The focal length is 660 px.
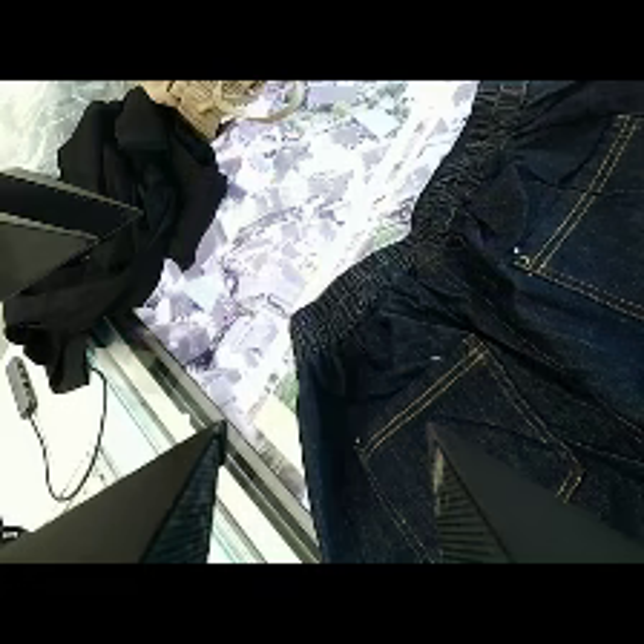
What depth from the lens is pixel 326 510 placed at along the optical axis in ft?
1.505

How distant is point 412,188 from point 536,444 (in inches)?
9.68

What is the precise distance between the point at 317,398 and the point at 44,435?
0.467m

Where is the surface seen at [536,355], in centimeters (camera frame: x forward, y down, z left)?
(41.1, -0.2, -16.0)

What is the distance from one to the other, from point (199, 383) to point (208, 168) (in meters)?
0.243

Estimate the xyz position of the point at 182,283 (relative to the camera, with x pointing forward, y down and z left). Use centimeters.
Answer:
(72.4, -8.2, 10.7)

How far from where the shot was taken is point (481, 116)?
50.9 cm

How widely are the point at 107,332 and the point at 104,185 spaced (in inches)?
6.93

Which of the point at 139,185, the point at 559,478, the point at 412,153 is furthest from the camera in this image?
the point at 139,185

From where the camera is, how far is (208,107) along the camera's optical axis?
750 millimetres

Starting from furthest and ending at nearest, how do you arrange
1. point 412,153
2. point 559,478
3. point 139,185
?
1. point 139,185
2. point 412,153
3. point 559,478

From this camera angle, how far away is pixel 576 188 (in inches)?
17.17

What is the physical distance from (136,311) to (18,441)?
26.2cm

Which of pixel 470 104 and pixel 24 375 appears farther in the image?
pixel 24 375

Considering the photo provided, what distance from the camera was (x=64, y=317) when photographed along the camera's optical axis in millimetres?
795

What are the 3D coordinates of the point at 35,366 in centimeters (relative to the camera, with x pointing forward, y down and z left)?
(90.0, 1.2, 33.3)

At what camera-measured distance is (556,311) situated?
0.407 m

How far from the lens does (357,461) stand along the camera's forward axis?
0.480m

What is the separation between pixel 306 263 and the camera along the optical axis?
0.604 m

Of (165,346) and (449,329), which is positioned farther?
(165,346)

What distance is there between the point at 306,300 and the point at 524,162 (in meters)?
0.213

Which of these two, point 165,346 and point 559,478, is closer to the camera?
point 559,478

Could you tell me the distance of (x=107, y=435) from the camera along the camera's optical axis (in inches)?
28.98
